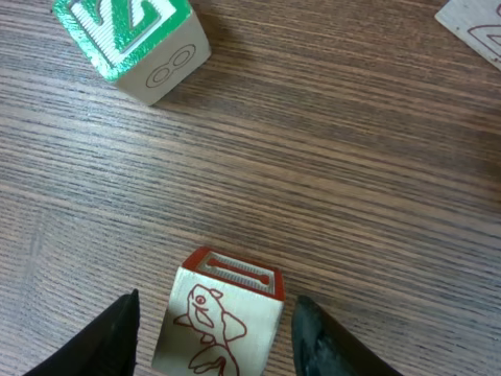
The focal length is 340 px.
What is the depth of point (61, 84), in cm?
12.6
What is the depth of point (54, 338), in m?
0.130
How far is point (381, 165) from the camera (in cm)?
11.0
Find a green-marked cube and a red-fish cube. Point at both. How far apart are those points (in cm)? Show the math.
Green-marked cube: at (130, 37), depth ≈ 9.0 cm
Red-fish cube: at (219, 318), depth ≈ 8.9 cm
Offset in the image plane ≈ 7.8 cm
Depth offset = 9.0 - 8.9 = 0.1 cm
Total distance = √(offset in the image plane² + depth offset²) = √(7.8² + 0.1²) = 7.8 cm
